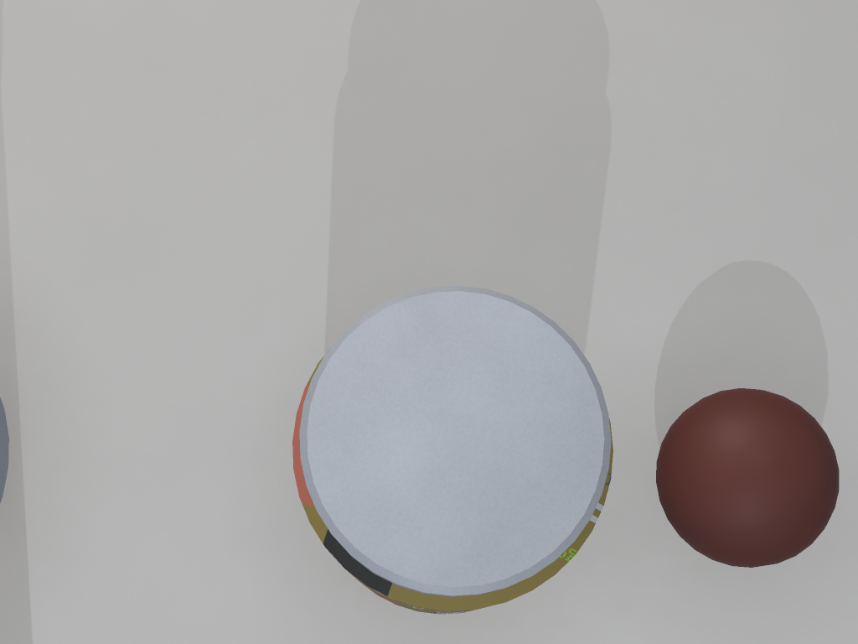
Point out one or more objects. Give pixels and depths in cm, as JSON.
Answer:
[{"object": "jar", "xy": [452, 449], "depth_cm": 30.8}]

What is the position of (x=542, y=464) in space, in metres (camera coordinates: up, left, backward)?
(-0.035, -0.028, -0.308)

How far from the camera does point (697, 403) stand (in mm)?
399

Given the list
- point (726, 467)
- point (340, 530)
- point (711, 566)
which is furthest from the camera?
point (711, 566)

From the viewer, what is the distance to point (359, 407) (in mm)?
310

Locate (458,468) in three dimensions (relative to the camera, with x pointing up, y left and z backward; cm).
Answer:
(-3.6, -0.7, -30.7)

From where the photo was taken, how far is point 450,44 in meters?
0.464

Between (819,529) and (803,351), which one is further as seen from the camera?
(803,351)

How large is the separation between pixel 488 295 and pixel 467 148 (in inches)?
5.82

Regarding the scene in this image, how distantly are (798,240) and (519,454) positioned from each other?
18.9 centimetres

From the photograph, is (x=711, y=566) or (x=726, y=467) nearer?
(x=726, y=467)

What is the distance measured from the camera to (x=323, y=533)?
32.1 cm

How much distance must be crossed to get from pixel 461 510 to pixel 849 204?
0.224 m

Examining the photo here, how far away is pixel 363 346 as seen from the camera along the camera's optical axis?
31.4cm

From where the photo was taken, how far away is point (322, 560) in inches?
16.49

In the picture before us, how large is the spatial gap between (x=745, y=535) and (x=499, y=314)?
11.8 centimetres

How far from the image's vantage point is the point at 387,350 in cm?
31.4

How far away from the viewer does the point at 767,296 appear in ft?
1.453
